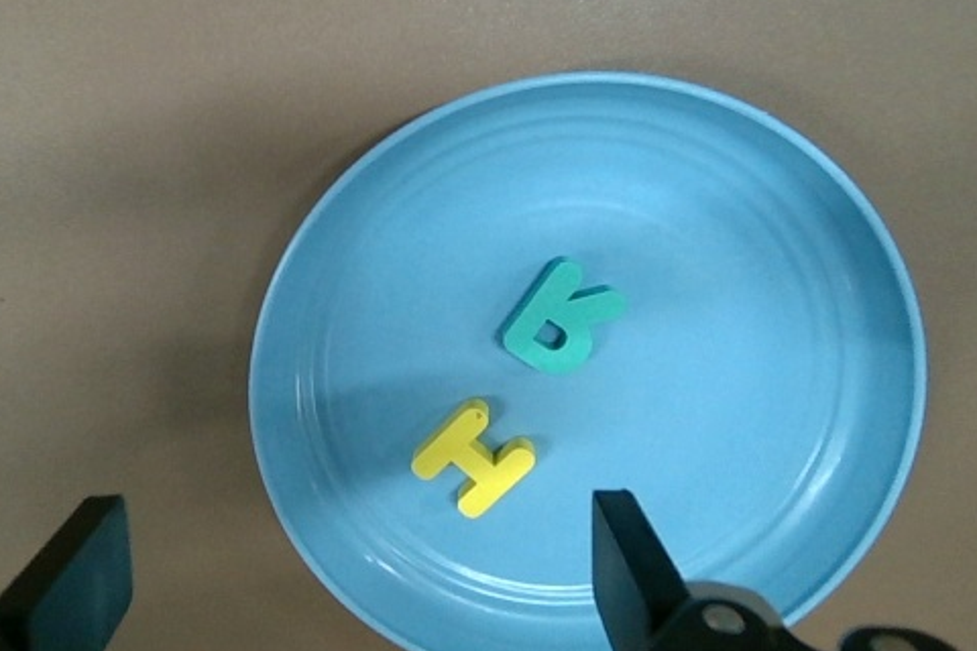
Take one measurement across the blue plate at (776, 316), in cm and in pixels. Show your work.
True size ≈ 19.3 cm
Edge pixels: (261, 473), (906, 274)
Size in the image = √((906 − 261)² + (473 − 274)²) = 675 px
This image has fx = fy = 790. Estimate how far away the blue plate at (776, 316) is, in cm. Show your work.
Depth = focal length × true size / size in the image = 790 × 19.3 / 675 = 22.6 cm
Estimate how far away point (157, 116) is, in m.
0.242
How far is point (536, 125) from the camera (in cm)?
22.8
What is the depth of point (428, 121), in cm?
21.2
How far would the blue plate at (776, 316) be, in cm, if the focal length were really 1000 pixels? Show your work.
Depth = focal length × true size / size in the image = 1000 × 19.3 / 675 = 28.6 cm
